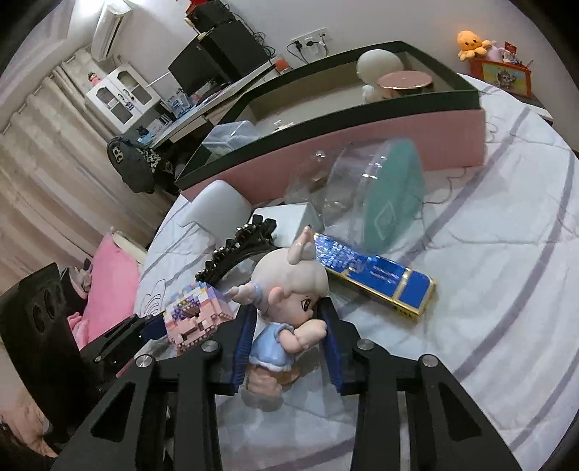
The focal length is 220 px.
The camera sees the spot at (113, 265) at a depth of 0.88 meters.
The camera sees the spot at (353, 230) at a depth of 0.11 meters.
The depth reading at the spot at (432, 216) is 0.11 meters.
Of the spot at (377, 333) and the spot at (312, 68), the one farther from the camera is the spot at (312, 68).
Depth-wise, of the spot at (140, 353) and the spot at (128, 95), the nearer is the spot at (140, 353).
